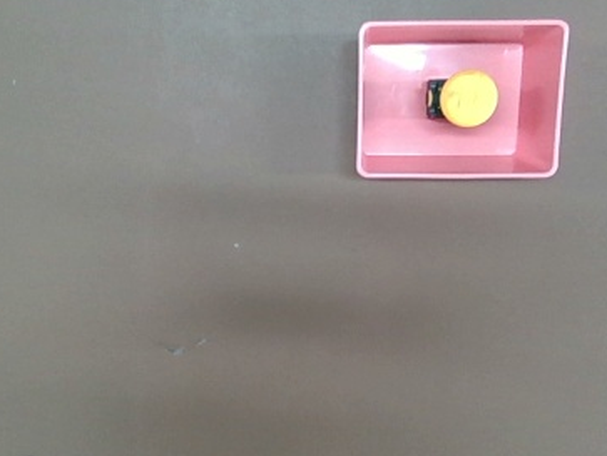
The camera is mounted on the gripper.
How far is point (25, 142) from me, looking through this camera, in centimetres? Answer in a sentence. Point (25, 142) appears at a camera distance of 53.7 centimetres.
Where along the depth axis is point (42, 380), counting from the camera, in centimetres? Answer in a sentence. The camera sees point (42, 380) at a depth of 57.9 centimetres.
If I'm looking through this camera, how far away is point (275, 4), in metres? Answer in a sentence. From the lens, point (275, 4) is about 0.518 metres away.
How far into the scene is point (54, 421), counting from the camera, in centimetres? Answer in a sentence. Point (54, 421) has a depth from the camera of 58.7 centimetres.
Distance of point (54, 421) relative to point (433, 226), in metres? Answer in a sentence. A string stretched from point (433, 226) to point (54, 421) would measure 0.389 metres.
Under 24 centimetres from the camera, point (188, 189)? No
